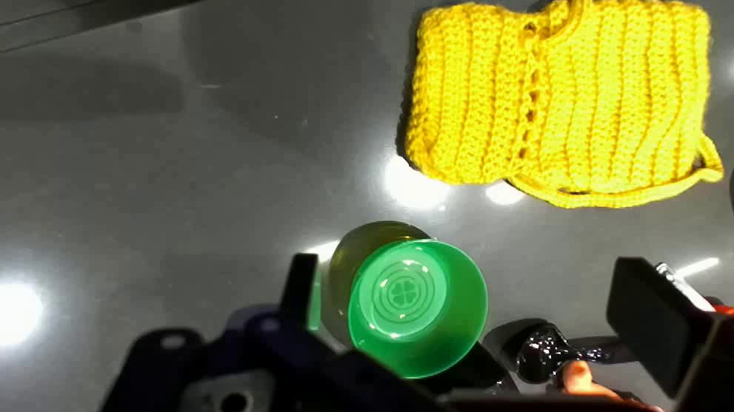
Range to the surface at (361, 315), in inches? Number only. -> 18.4
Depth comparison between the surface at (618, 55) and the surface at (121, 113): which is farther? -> surface at (618, 55)
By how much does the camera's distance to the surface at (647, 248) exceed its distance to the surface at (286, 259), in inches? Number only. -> 3.4
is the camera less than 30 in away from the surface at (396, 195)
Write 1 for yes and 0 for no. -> 1
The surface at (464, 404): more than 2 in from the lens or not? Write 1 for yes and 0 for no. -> 1
